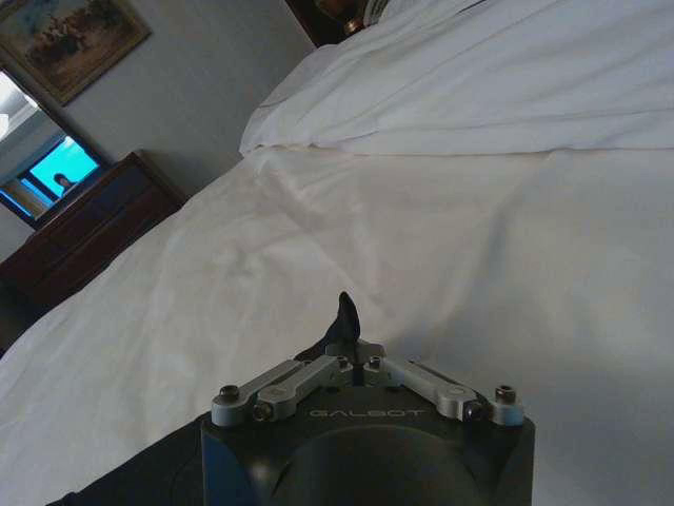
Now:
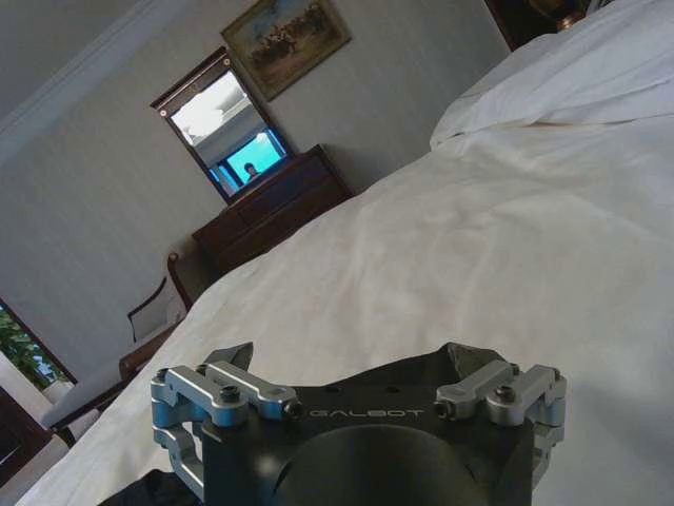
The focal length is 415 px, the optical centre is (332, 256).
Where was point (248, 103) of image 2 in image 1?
[36, 109]
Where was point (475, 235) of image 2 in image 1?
[245, 283]
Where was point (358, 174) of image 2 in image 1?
[186, 179]
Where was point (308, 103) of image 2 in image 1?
[113, 106]
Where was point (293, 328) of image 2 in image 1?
[85, 404]
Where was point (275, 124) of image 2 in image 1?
[76, 132]
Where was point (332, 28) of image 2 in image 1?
[126, 22]
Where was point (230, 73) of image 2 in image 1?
[3, 74]
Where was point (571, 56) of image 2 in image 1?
[321, 92]
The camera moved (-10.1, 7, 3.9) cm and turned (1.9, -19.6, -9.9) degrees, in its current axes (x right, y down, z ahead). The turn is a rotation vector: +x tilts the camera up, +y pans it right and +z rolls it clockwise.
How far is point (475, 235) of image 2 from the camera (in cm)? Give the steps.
In image 1: (245, 283)
Lens distortion: small
With the camera's turn undone = (245, 283) rotated by (-1.9, 19.6, 9.9) degrees = (383, 293)
Parallax in x = 383 − 475 = -92 px
Pixels from centre = 383 − 332 = 51 px
Depth = (focal length × move right − pixels from centre × move ahead) / parallax = (415 × (-10.1) − 51 × 3.9) / (-92) = (-4191.5 − 198.9) / (-92) = -4390.4 / (-92) = 47.7 cm
